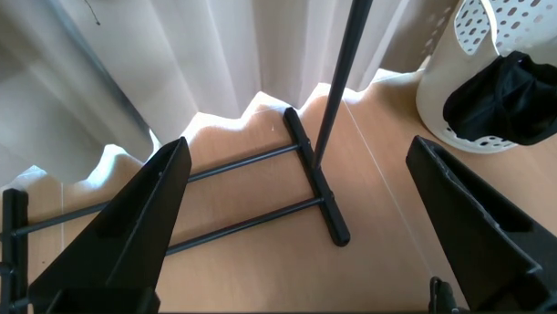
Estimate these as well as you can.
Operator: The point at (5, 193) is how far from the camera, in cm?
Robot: 78.4
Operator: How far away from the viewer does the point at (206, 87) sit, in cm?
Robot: 74.0
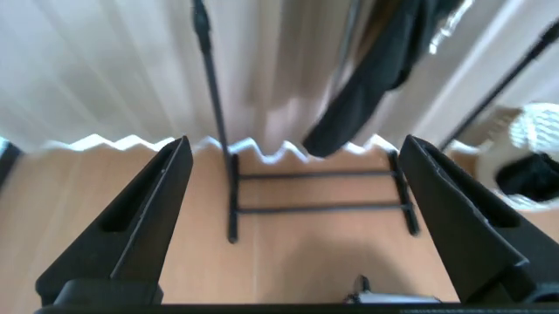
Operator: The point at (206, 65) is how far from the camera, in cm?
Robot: 62.7
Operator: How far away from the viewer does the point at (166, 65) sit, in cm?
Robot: 94.0
